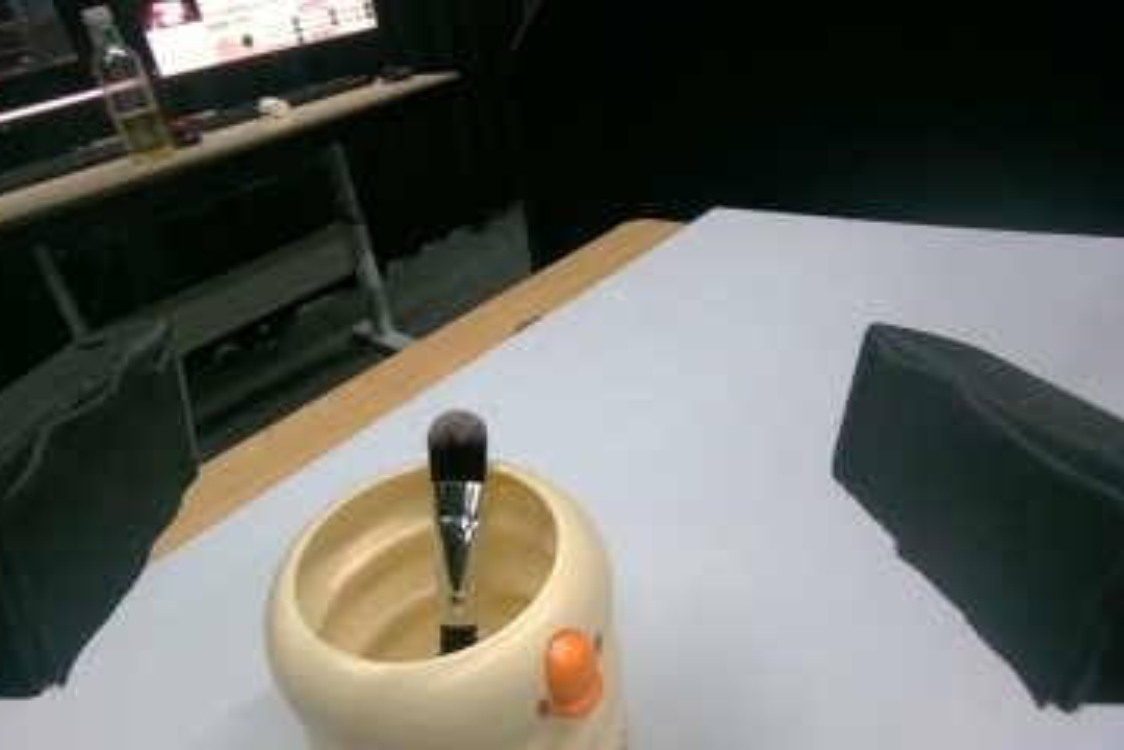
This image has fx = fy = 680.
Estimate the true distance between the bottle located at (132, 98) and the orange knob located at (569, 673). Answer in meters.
1.297 m.
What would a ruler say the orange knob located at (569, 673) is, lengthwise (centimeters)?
2.1 cm.
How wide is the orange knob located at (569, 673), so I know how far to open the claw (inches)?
0.5 in.
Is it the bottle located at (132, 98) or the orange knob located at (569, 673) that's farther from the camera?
The bottle.
